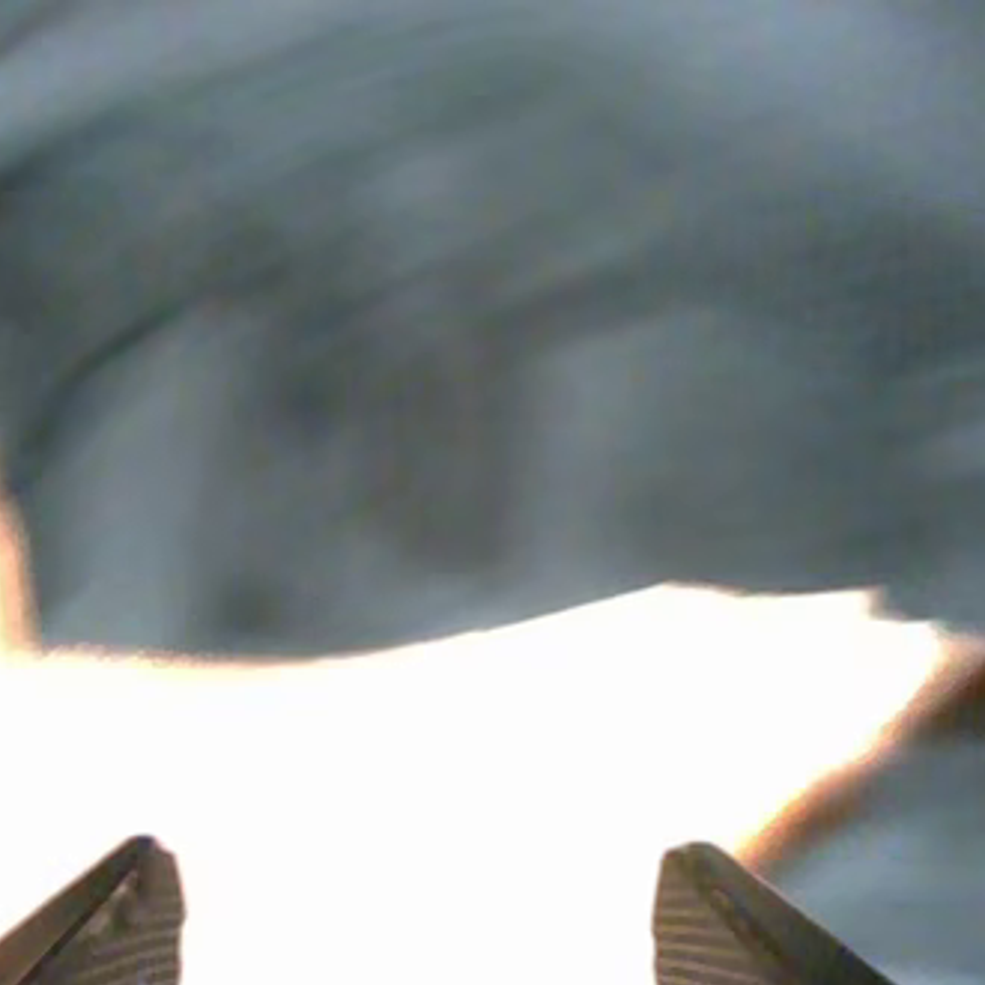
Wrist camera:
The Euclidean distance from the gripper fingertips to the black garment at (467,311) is 3.4 inches.
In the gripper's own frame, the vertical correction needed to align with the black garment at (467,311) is 1.6 inches up.
